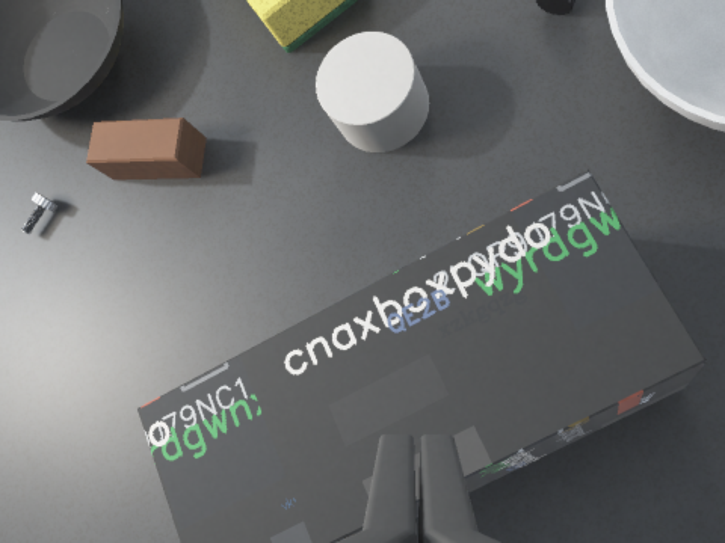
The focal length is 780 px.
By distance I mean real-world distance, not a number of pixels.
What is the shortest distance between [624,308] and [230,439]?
0.16 m

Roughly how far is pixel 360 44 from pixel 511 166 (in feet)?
0.32

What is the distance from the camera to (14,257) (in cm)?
46.8

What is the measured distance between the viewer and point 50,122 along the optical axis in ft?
1.60

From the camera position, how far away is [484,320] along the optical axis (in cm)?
29.1

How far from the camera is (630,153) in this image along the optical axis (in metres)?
0.38

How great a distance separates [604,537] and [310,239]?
20.4cm

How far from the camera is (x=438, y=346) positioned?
0.963 ft

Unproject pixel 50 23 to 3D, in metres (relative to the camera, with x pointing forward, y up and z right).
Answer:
(0.502, 0.159, -0.199)

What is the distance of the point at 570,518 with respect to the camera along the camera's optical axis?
34.2 cm

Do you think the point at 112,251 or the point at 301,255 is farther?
the point at 112,251

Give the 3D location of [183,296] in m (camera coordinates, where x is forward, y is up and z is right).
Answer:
(0.428, -0.014, -0.098)

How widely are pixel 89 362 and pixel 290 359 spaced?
6.89 inches

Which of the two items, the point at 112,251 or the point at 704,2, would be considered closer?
the point at 704,2

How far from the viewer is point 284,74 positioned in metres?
0.45

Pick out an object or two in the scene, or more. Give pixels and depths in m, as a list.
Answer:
- block [147,150]: 0.424 m
- cylinder [373,91]: 0.385 m
- box [426,362]: 0.293 m
- bolt [38,211]: 0.460 m

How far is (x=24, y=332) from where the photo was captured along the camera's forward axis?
0.45 metres
